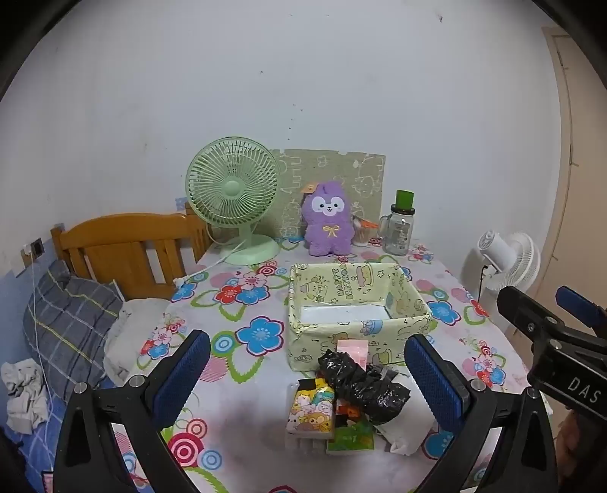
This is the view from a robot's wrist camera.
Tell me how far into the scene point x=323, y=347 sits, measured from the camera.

283 millimetres.

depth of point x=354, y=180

679 millimetres.

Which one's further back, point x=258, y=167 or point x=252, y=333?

Point x=258, y=167.

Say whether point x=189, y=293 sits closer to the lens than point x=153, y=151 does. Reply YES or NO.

YES.

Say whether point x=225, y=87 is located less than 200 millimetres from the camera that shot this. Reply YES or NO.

NO.

